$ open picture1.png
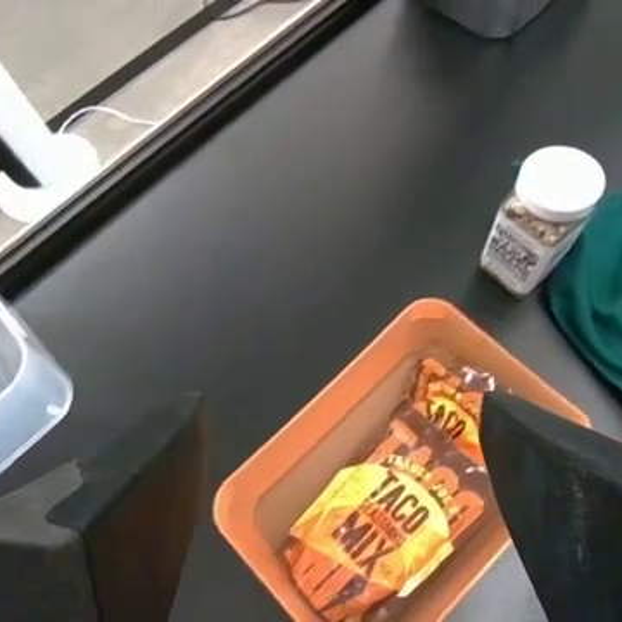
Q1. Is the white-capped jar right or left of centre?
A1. right

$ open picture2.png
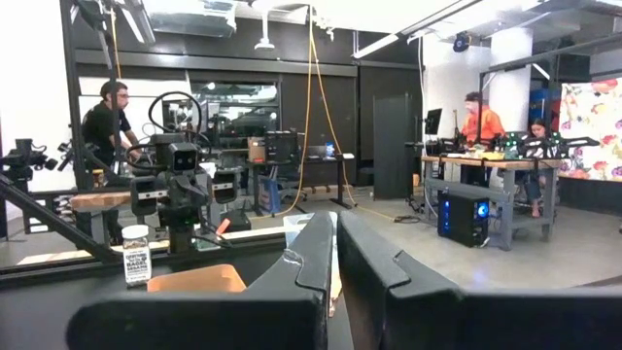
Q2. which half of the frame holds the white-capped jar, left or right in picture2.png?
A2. left

